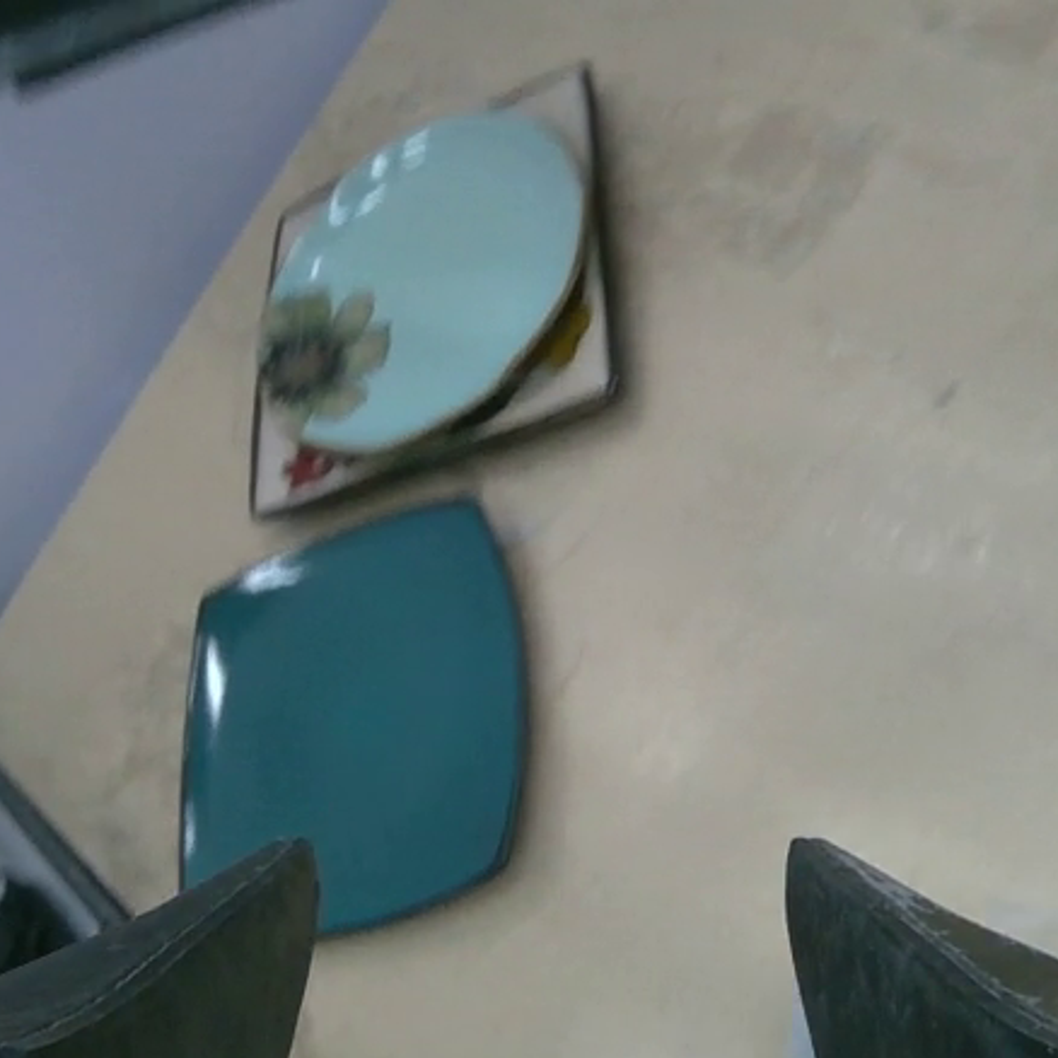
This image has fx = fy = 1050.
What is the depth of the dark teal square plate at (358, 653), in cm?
47.8
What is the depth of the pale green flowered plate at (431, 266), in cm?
53.9
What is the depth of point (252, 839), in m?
0.46
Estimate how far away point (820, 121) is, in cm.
47.9
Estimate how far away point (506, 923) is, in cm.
41.2
